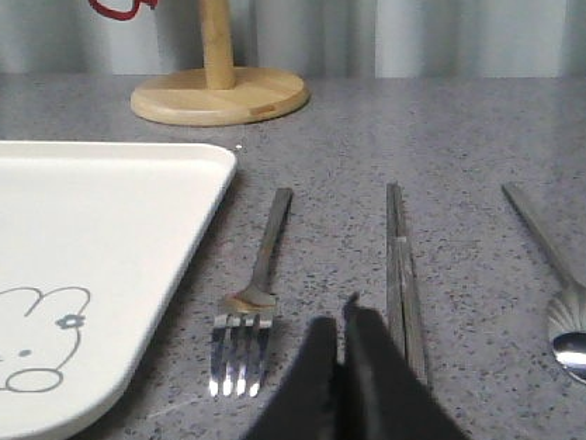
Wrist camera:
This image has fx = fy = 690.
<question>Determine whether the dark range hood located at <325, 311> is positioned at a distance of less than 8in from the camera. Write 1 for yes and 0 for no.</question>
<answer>Not in the image</answer>
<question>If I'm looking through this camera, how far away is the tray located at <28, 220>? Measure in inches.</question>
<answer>15.5</answer>
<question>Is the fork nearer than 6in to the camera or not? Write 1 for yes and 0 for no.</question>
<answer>0</answer>
